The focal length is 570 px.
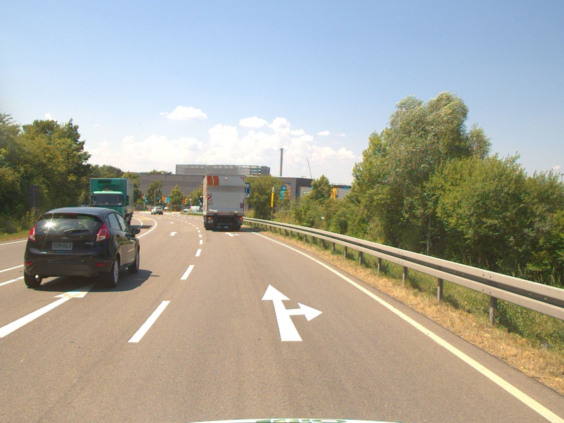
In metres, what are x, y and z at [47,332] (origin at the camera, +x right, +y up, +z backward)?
(-2.86, -1.41, -6.90)

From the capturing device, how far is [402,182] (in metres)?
38.6

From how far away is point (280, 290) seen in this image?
1086 centimetres

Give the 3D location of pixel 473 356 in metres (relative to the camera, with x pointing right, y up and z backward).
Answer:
(2.07, -1.49, -6.20)

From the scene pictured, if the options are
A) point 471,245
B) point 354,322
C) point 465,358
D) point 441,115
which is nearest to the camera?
point 465,358

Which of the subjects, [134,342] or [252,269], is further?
[252,269]

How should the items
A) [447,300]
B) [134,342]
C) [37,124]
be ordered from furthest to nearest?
1. [37,124]
2. [447,300]
3. [134,342]

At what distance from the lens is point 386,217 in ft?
149

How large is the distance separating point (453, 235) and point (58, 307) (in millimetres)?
31883

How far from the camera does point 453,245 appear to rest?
3562 centimetres

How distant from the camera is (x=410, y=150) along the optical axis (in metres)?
36.4

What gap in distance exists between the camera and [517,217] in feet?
89.8

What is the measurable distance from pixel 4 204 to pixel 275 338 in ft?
123

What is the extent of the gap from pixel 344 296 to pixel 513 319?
326 centimetres

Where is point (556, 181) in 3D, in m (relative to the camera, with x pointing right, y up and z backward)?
(13.07, 1.37, -27.39)

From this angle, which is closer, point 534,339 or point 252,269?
point 534,339

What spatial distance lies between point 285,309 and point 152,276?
4.83m

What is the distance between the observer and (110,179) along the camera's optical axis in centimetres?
4114

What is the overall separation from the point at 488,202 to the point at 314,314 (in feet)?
66.9

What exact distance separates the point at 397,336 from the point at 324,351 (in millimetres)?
1299

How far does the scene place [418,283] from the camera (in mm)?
11557

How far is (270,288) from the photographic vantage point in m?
11.1

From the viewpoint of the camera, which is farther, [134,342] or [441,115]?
[441,115]
